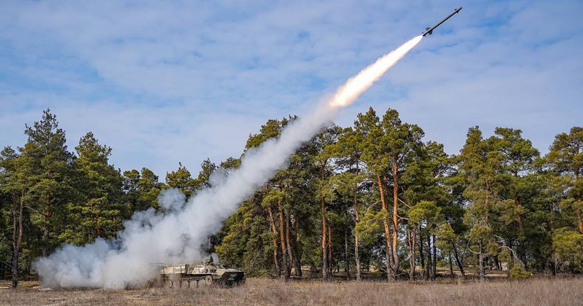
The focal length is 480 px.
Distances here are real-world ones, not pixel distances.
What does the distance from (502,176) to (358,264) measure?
498 inches

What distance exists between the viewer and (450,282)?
37375 mm

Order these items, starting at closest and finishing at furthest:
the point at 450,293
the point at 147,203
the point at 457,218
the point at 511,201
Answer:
the point at 450,293
the point at 511,201
the point at 457,218
the point at 147,203

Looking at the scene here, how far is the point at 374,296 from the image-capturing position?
68.2 feet

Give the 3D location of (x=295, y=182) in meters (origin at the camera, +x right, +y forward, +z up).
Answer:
(0.33, 39.16, -2.40)

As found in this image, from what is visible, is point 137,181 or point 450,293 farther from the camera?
point 137,181

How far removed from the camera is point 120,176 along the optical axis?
51.8 m

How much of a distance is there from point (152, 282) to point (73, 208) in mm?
11470

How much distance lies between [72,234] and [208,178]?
19.2 m

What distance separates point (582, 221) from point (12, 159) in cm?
4481

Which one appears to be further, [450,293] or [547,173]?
[547,173]

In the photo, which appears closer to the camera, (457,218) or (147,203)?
(457,218)

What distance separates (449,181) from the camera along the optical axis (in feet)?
127

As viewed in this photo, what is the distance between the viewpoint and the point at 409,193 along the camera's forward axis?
1388 inches

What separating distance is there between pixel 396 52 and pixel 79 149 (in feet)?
122

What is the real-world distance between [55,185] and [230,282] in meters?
16.4

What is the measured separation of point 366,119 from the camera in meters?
38.8

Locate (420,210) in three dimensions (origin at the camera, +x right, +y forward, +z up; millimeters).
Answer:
(8665, 32375, -3903)

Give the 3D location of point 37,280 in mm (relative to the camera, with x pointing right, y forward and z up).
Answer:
(-24294, 45969, -12164)

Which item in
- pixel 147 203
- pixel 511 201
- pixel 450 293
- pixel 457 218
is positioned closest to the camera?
pixel 450 293

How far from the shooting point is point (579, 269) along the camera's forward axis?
43.4 metres

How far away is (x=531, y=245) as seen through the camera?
129 ft

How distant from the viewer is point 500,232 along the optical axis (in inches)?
1489
